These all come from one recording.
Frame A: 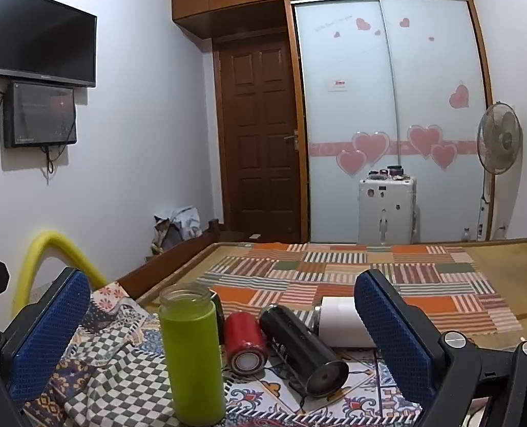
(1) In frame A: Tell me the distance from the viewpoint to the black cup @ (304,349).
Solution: The camera is 15.5 inches from the black cup @ (304,349).
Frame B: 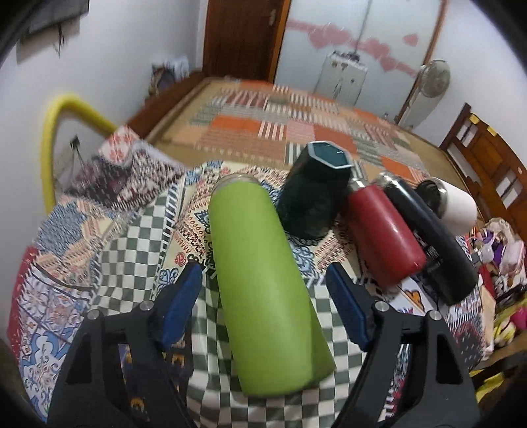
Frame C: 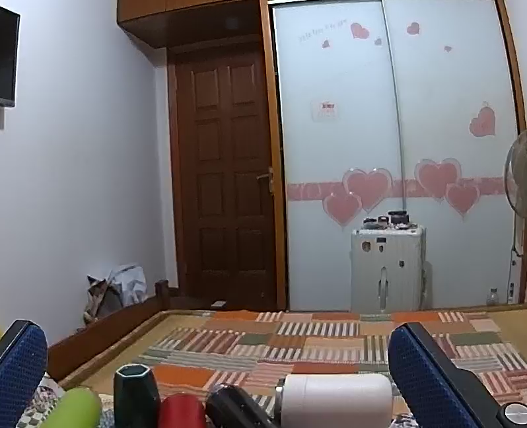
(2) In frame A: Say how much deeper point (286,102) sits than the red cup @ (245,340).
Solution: Roughly 95.5 inches farther from the camera.
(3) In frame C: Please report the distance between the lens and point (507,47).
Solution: The depth is 80.2 inches.
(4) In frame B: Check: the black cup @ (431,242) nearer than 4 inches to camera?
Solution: no
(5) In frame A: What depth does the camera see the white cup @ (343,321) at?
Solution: 17.8 inches or so.
